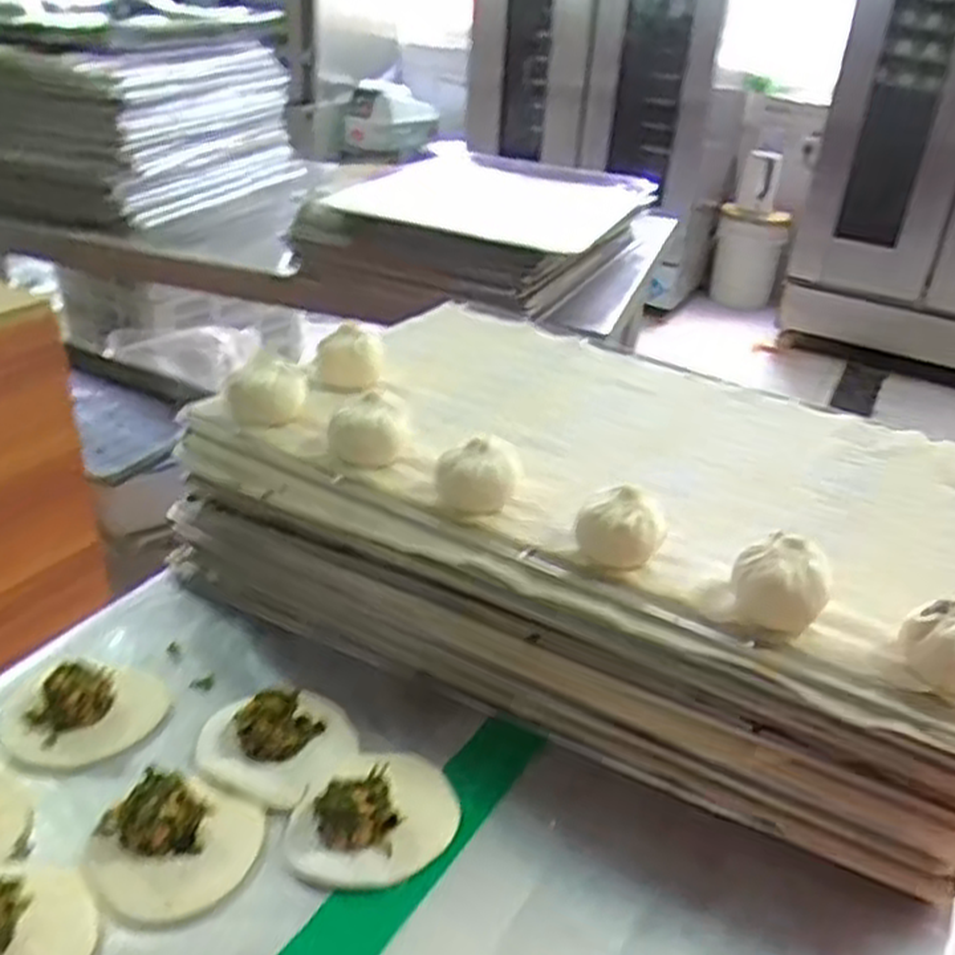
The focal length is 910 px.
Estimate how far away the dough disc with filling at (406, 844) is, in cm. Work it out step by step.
Edge pixels: (288, 820), (461, 820)
Real size ~ 10.0 cm
Size in pixels = 461 - 288 = 173 px
Depth = focal length * real size / size in pixels = 910 * 10.0 / 173 = 52.6 cm
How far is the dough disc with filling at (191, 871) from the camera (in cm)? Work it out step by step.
Edge pixels: (85, 848), (262, 847)
Real size ~ 9.8 cm
Size in pixels = sqrt((262 - 85)**2 + (848 - 847)**2) = 177 px
Depth = focal length * real size / size in pixels = 910 * 9.8 / 177 = 50.4 cm
